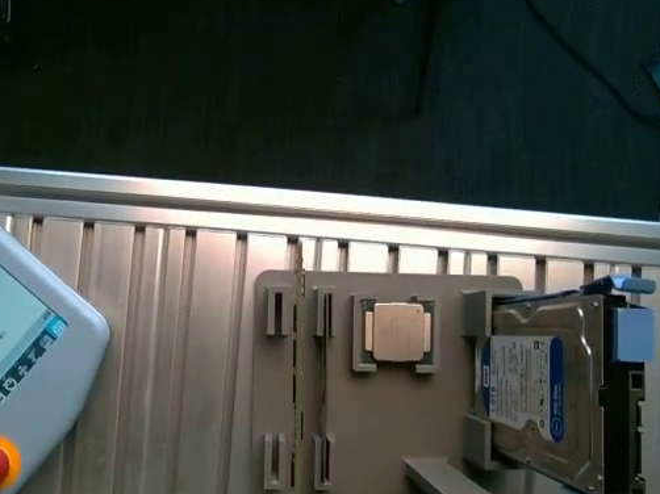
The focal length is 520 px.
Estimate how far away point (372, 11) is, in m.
1.296
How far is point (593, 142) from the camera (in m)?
1.305
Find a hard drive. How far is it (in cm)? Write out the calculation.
Location: (560, 384)
Edges: (559, 479), (568, 293)
Size in the image = √((568 − 559)² + (479 − 293)²) = 186 px
Actual size ≈ 10.3 cm
Distance = focal length × actual size / size in the image = 520 × 10.3 / 186 = 28.8 cm
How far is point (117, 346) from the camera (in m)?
0.397
